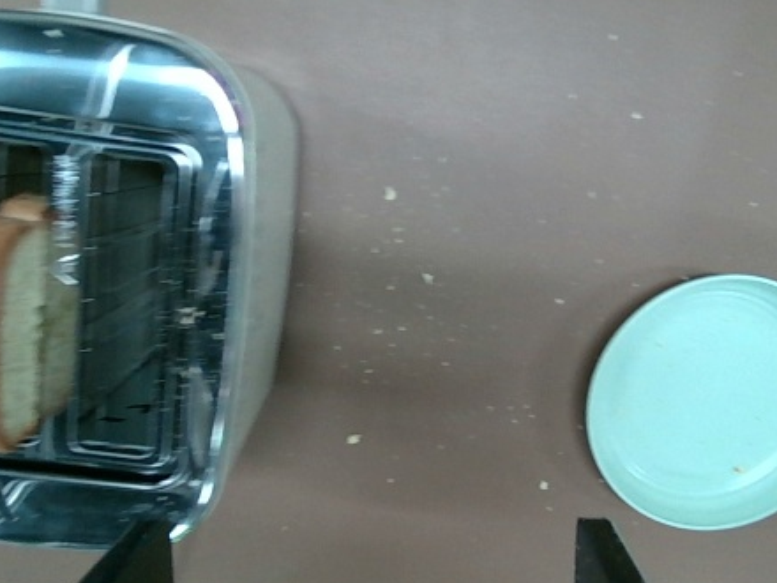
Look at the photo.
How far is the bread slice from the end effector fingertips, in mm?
190

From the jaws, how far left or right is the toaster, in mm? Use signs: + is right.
-102

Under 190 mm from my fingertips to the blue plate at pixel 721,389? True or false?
false

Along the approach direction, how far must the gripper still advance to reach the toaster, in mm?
137

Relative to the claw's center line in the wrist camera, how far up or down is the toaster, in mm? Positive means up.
105

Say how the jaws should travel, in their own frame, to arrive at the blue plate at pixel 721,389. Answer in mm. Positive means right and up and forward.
239, -56, 351

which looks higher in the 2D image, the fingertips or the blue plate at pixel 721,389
the blue plate at pixel 721,389

